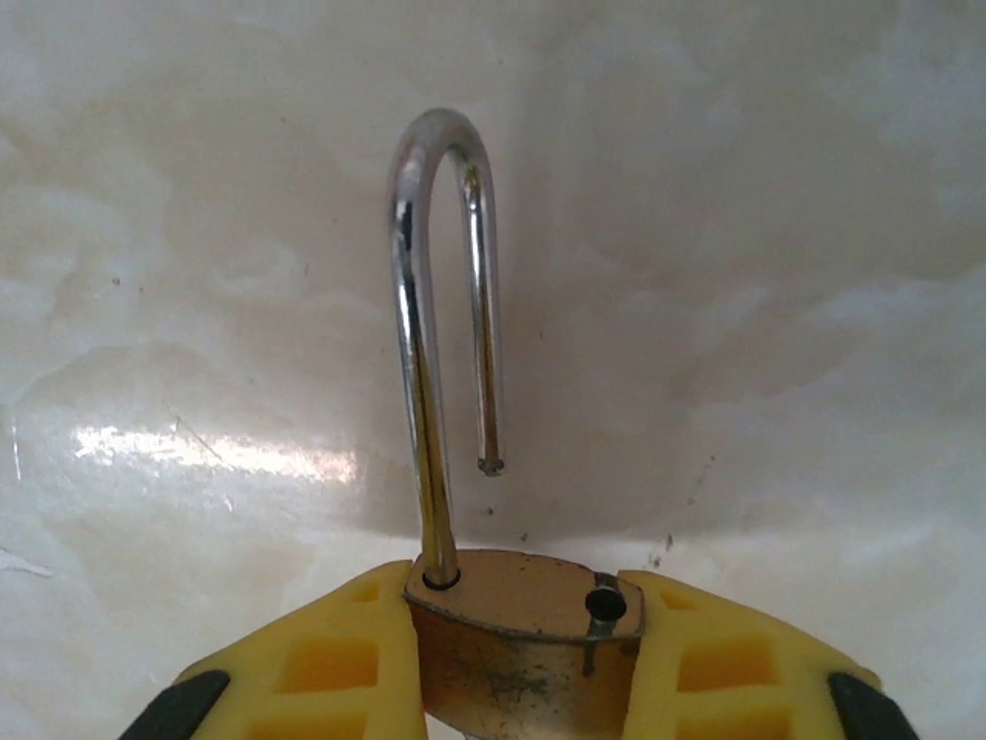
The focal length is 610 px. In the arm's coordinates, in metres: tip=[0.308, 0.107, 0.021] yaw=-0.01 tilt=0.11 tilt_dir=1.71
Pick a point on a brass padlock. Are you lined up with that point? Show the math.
Brass padlock: pixel (516, 632)
Where the gripper would land: (497, 551)
Gap right in the picture ≈ 0.003 m
Gap up in the picture ≈ 0.013 m (measured parallel to the ground, though from here the point appears below the landing spot)
Picture right, in the arm's axes = (cos(yaw), sin(yaw)) = (cos(-0.01), sin(-0.01)) = (1.000, -0.010)
Picture up, in the arm's axes = (-sin(yaw), cos(yaw)) = (0.010, 1.000)
Move = gap right · picture right + gap up · picture up = 0.003 · (1.000, -0.010) + 0.013 · (0.010, 1.000) = (0.003, 0.013) m
New position = tip + move = (0.308, 0.107) + (0.003, 0.013) = (0.311, 0.120) m
Distance to move = √(0.003² + 0.013²) = 0.013 m
Lined up (within 0.02 m)? 0.013 < 0.02, so yes
